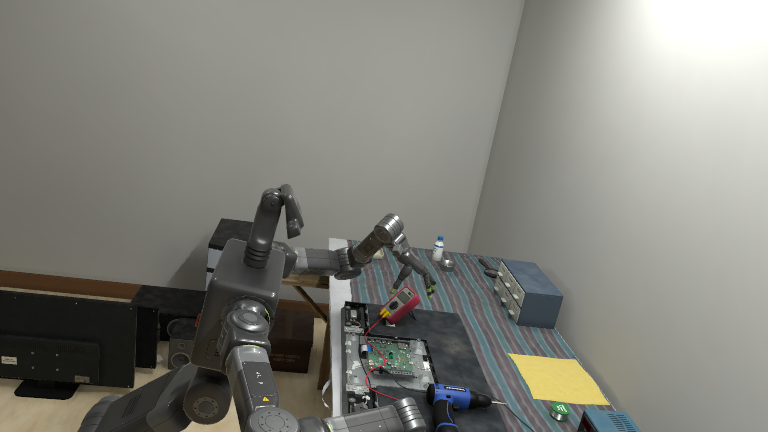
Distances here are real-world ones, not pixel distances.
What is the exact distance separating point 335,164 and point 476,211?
0.900 meters

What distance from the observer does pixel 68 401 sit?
251.7 cm

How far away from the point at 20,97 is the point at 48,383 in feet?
4.913

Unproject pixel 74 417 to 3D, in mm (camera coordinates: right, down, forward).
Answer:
(-1319, 859, 2432)

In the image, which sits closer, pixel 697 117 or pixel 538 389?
pixel 697 117

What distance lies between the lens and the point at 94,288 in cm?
336.7

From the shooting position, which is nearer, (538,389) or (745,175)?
(745,175)

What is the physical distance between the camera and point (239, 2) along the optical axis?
2948 mm

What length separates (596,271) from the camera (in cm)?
201.4

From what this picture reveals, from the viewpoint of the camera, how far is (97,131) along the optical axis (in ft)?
10.135

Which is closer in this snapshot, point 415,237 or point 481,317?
point 481,317

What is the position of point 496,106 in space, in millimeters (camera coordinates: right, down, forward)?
(643, -626, 3262)

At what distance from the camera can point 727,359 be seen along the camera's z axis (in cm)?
137.4

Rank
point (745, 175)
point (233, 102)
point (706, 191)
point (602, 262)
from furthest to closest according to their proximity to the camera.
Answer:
point (233, 102) → point (602, 262) → point (706, 191) → point (745, 175)

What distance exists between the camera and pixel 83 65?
2.973m

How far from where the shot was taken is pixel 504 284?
234.7cm

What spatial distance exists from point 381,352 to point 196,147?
1.917 m

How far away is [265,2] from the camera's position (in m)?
2.961

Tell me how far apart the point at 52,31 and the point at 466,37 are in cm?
215.0

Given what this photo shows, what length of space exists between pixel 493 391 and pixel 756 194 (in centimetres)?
88.5

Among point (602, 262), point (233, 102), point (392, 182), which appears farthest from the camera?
point (392, 182)

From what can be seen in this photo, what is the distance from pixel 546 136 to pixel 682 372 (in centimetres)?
131.7

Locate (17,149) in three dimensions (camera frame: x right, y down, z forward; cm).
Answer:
(-197.7, -35.9, 307.9)
